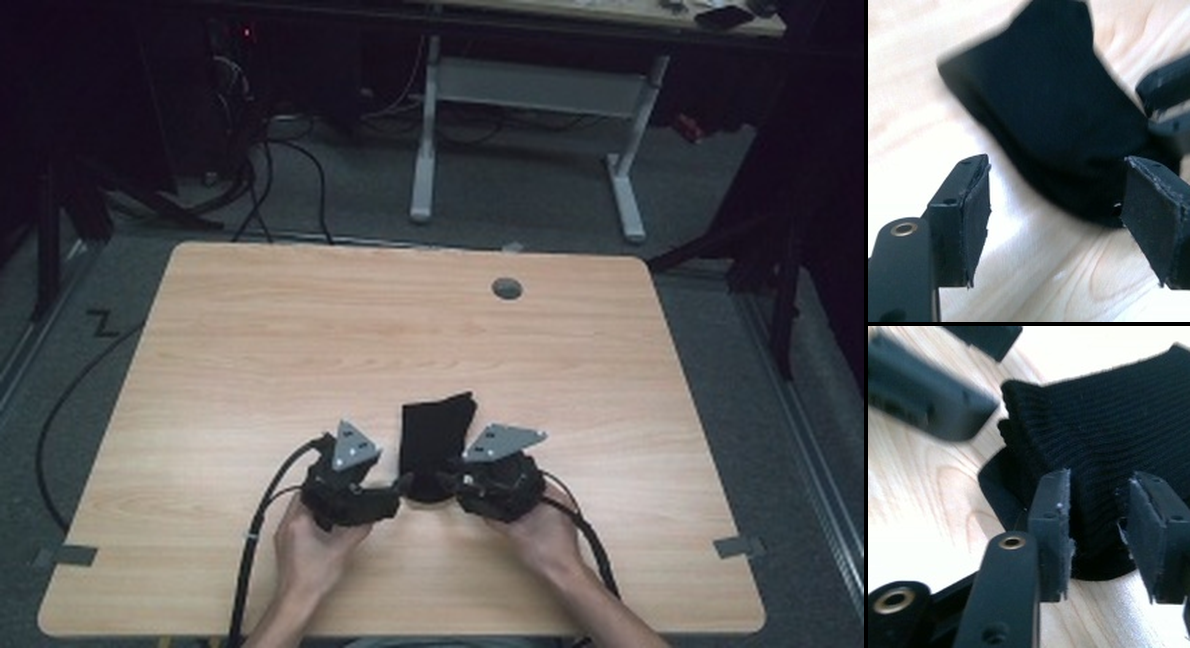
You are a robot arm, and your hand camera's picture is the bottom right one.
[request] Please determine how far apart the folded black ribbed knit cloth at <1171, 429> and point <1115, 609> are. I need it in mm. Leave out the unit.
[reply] 78
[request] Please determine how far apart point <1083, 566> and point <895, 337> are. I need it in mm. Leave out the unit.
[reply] 190
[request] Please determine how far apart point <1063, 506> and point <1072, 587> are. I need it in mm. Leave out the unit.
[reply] 49
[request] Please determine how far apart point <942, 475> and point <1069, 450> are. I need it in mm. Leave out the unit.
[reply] 70
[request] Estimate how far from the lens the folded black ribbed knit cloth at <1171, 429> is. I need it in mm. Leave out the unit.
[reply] 124
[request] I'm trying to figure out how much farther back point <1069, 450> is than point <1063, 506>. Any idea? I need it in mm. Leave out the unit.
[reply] 35
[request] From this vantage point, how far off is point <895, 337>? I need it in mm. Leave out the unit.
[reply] 207
